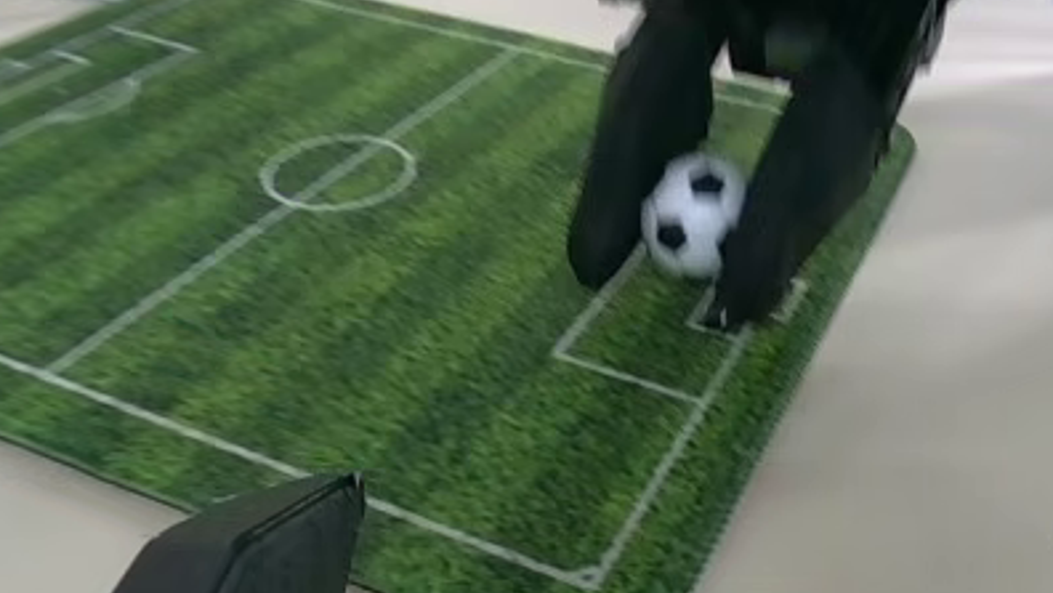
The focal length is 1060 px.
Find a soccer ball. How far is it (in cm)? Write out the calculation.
Pixel: (690, 214)
Endpoints: (669, 271), (710, 159)
Apparent size = √((710 - 669)² + (271 - 159)²) = 119 px
True size ≈ 2.2 cm
Distance from the camera = focal length × true size / apparent size = 1060 × 2.2 / 119 = 19.6 cm
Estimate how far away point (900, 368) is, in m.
0.200
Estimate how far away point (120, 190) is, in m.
0.227
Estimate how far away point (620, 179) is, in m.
0.198
